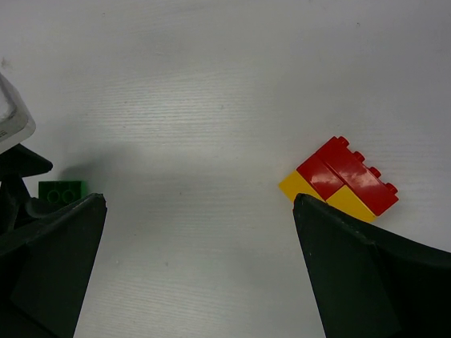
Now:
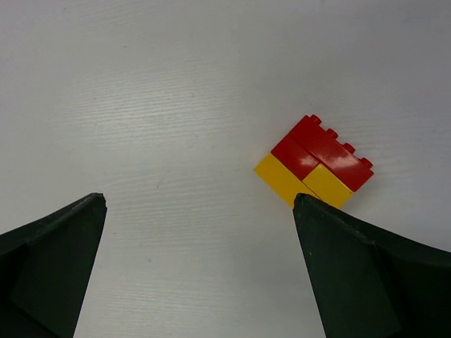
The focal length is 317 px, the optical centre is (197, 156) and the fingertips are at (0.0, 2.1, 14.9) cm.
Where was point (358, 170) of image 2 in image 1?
[382, 194]
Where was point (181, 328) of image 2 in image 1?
[192, 334]
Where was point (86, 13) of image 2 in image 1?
[124, 19]
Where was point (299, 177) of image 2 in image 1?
[323, 196]
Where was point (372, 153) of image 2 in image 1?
[397, 179]
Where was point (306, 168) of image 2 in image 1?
[331, 188]
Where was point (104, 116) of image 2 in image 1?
[133, 120]
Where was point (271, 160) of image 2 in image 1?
[296, 177]
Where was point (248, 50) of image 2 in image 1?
[279, 68]
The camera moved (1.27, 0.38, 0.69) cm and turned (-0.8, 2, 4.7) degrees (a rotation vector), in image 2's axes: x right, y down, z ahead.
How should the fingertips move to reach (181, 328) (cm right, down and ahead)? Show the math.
Match in image 1: (192, 334)
Lens distortion: small
Corrected for the turn = (192, 334) rotated by (0.8, -2, -4.7) degrees = (195, 329)
Shift in x = 195 − 181 = 14 px
Pixels from centre = 195 − 197 = -2 px
Depth = (focal length × move right − pixels from centre × move ahead) ÷ shift = (317 × 1.27 − (-2) × 0.69) ÷ 14 = (402.59 − (-1.38)) ÷ 14 = 403.97 ÷ 14 = 28.9 cm
Right of the camera ≈ -1.5 cm
Down from the camera ≈ 15.9 cm
From the fingertips = (right, down, depth) − fingertips = (-1.5, 15.9, 28.9) − (0.0, 2.1, 14.9) = (-1.5, 13.8, 14.0) cm
Would the fingertips close on that exact spot? no
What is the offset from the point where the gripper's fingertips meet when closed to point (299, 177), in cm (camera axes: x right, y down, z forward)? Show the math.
Match in image 1: (323, 196)
Lens distortion: small, but the shift is too small to rely on once the turn is undone
Estimated depth ≈ 23.0 cm
Right of the camera = (x − centre x) × depth ÷ focal length = (299 − 197) × 23.0 ÷ 317 = 7.4 cm
Down from the camera = (y − centre y) × depth ÷ focal length = (177 − 156) × 23.0 ÷ 317 = 1.5 cm
From the fingertips = (right, down, depth) − fingertips = (7.4, 1.5, 23.0) − (0.0, 2.1, 14.9) = (7.4, -0.6, 8.1) cm
Would the fingertips close on that exact spot? no
